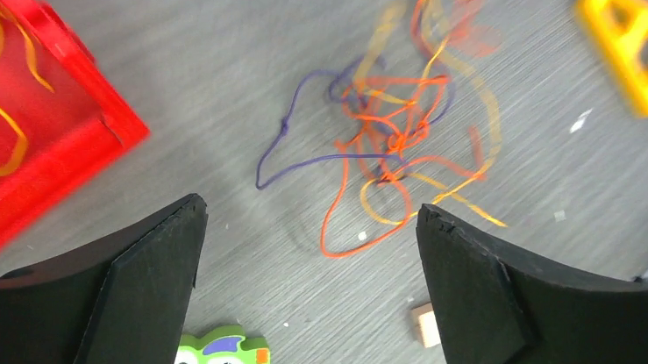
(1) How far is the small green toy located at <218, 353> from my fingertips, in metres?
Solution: 0.14 metres
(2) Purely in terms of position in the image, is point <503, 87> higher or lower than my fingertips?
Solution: higher
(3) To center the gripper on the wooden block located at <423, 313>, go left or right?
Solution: right
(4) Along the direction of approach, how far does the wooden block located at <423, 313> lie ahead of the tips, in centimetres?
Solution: 1 centimetre
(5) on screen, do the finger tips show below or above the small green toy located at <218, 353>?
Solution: above
